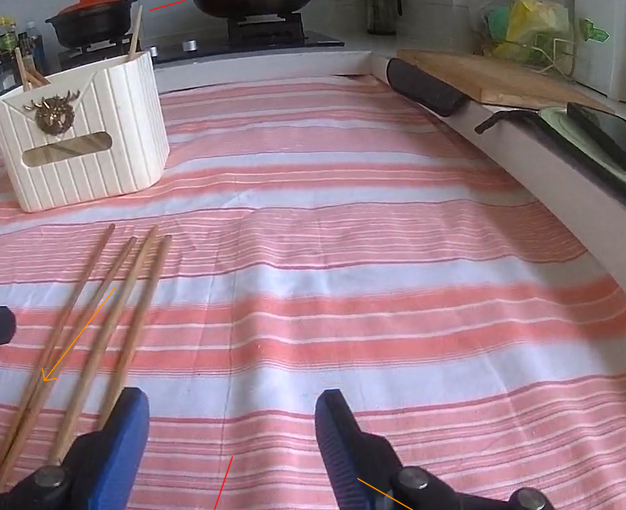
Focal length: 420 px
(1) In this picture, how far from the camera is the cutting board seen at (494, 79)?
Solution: 44.5 cm.
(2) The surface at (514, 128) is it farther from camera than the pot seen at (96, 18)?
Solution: Nope.
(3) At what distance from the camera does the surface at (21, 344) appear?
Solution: 20.4 cm.
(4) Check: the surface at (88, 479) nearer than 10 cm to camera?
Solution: Yep.
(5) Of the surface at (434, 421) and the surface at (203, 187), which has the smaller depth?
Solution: The surface at (434, 421).
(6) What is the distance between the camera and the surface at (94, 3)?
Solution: 78.9 cm.
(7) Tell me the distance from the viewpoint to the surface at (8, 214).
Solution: 35.3 cm.
